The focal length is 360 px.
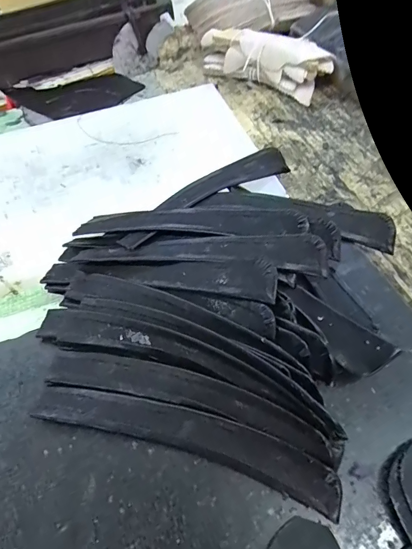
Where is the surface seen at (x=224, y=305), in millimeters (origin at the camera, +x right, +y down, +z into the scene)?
(10, 18, 205)

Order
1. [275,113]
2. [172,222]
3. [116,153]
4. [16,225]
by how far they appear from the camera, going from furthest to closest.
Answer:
1. [275,113]
2. [116,153]
3. [16,225]
4. [172,222]

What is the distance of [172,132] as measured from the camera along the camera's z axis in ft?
1.144

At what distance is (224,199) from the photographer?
27.0 centimetres

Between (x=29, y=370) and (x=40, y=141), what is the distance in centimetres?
24.3

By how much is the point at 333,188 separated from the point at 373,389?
19.6 cm

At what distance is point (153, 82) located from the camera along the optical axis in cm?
46.1

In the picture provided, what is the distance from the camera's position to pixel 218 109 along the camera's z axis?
385 millimetres

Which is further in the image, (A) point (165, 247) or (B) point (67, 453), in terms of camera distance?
(A) point (165, 247)

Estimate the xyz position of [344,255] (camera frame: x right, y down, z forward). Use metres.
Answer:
(0.094, -0.013, 0.242)

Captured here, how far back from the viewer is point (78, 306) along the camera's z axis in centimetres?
22.8

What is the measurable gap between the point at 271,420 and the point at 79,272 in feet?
0.497

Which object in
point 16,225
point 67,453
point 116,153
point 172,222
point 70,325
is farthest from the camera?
point 116,153

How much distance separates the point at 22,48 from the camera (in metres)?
0.451

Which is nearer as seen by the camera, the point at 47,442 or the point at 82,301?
the point at 47,442

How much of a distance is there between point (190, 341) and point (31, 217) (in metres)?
0.194

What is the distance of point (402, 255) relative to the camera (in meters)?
0.283

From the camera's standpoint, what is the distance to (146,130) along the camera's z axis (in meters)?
0.351

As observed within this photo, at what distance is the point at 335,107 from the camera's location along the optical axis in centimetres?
39.9

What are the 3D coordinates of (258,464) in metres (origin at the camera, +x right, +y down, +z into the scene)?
(0.026, 0.093, 0.175)

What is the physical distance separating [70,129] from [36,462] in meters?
0.307

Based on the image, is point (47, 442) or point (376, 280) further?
point (376, 280)

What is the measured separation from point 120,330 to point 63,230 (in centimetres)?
13.5
